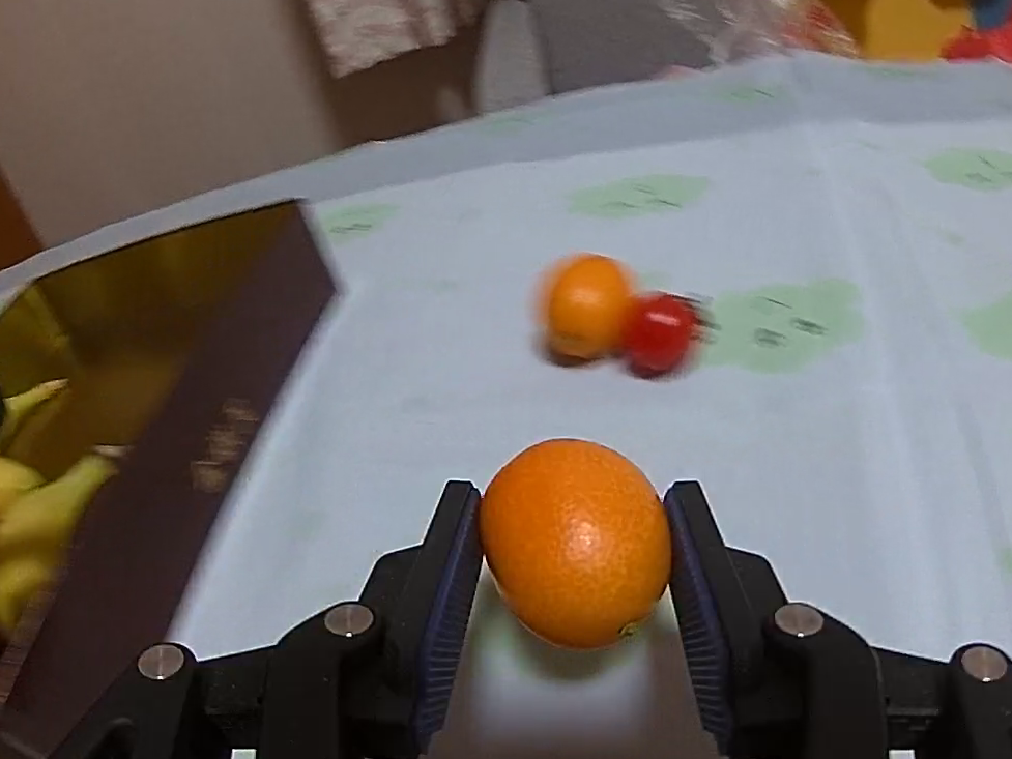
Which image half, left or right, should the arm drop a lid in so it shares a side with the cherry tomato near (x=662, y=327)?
Right.
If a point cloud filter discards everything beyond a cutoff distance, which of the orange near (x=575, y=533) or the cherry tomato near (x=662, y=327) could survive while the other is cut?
The orange.
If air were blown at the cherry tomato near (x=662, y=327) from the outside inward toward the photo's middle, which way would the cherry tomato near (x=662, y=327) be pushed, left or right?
Left.
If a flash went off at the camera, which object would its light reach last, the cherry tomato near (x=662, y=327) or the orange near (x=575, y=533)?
The cherry tomato.
